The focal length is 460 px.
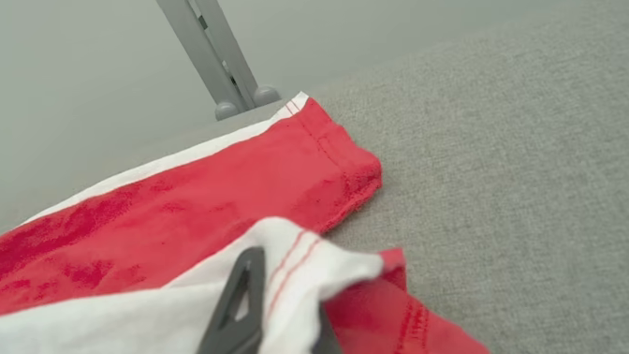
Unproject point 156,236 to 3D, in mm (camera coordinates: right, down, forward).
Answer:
(-81, 30, 229)

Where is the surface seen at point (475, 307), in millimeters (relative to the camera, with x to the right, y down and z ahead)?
(56, 46, 166)

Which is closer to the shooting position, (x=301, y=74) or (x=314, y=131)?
(x=314, y=131)

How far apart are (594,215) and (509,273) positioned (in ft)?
0.13

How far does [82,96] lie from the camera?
0.72m

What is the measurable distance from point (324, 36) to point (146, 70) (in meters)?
0.27

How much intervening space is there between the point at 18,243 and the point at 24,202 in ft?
0.46

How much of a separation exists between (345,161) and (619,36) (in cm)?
15.9

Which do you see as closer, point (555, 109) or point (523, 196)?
point (523, 196)

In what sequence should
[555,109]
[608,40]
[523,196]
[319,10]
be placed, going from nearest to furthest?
1. [523,196]
2. [555,109]
3. [608,40]
4. [319,10]

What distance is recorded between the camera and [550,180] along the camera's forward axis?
20.1 cm

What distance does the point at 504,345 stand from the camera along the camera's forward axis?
6.01 inches

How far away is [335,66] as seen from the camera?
68.8 centimetres

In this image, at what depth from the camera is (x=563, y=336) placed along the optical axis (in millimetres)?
149

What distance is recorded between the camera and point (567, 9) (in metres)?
0.31

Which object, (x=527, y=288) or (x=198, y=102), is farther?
(x=198, y=102)

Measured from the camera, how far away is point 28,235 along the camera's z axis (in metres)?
0.28

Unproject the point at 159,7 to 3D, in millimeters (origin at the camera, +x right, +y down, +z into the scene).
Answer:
(-213, -233, 642)

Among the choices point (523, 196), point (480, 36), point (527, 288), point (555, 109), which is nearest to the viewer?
point (527, 288)

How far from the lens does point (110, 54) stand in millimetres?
682

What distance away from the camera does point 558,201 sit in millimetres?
191

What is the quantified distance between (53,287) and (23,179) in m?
0.72

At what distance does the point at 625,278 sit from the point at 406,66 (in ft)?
0.67
